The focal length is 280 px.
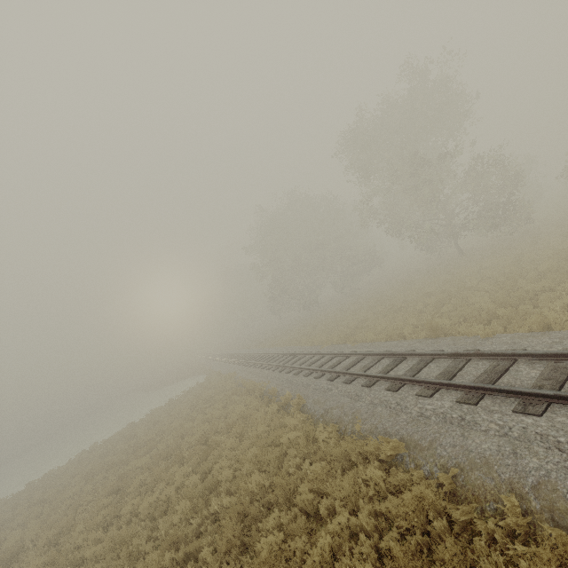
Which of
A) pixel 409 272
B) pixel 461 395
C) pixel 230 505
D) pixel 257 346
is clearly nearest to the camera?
pixel 461 395

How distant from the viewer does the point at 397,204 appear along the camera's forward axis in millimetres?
29891

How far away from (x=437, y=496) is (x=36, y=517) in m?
20.1

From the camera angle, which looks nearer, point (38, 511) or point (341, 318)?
point (38, 511)

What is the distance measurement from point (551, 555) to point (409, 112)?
28657 mm

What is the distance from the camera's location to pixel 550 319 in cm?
842

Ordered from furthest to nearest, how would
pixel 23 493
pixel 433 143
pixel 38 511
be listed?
pixel 433 143, pixel 23 493, pixel 38 511

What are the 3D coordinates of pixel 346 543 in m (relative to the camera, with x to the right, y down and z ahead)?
(1.15, 4.76, 5.21)

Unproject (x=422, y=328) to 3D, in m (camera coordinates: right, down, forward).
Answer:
(6.77, 2.20, 13.92)

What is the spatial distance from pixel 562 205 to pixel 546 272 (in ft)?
73.6

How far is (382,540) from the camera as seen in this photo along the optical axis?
5.17 meters

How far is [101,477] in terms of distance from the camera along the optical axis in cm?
1555

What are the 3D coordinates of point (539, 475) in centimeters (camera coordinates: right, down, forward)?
(396, 297, 441)

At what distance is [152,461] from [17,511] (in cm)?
1155

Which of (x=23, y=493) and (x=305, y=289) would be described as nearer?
(x=23, y=493)

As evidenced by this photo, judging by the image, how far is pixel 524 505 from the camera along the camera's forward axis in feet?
14.0

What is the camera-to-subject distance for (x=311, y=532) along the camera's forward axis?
20.0ft

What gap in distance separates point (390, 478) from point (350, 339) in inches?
457

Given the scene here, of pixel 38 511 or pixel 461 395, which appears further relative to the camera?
pixel 38 511

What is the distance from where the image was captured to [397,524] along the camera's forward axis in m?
4.86

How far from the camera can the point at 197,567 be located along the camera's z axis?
257 inches
